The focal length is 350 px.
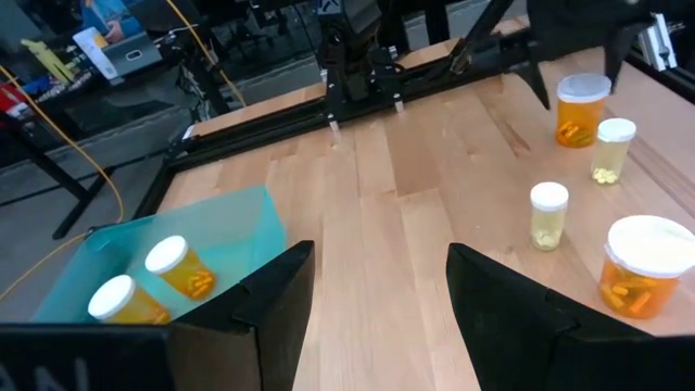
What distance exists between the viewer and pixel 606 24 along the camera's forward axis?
0.881 feet

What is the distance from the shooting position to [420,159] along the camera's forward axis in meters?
0.45

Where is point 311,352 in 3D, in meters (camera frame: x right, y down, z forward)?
(-0.036, 0.137, 0.314)

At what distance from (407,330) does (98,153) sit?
3.95m

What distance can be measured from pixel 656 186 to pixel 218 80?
240.0 cm

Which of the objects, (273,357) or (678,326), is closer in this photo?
(273,357)

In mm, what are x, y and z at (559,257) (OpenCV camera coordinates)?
(181, 51, 302)

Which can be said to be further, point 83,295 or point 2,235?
point 2,235

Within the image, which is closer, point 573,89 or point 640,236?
point 640,236

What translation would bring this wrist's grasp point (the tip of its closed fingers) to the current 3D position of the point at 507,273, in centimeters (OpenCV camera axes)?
(2.7, -0.2, -2.7)

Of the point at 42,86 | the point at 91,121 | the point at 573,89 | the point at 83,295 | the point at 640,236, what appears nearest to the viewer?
the point at 640,236

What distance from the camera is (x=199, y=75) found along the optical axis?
6.809 ft

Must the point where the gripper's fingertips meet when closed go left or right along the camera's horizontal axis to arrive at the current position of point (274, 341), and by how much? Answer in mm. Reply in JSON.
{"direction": "left", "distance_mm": 25}

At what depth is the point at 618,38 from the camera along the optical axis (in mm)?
311

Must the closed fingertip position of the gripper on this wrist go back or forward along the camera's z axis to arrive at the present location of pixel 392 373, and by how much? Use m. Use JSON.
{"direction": "forward", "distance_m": 0.170}

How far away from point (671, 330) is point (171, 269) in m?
0.42

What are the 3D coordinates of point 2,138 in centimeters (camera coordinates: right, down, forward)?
(-226.5, -39.5, 226.8)

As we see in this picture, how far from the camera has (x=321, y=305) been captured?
34.5 centimetres

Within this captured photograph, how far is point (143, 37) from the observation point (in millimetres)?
1609

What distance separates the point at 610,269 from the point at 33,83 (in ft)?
9.25

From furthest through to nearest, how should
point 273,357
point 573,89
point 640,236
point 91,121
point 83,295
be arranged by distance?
point 91,121, point 83,295, point 573,89, point 640,236, point 273,357

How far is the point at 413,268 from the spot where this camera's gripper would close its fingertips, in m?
0.24

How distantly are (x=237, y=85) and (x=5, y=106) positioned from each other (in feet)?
6.12

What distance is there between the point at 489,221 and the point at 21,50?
2796 millimetres

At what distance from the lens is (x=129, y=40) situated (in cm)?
161.7

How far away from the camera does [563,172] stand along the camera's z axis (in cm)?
36.5

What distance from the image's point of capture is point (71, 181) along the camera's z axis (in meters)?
2.61
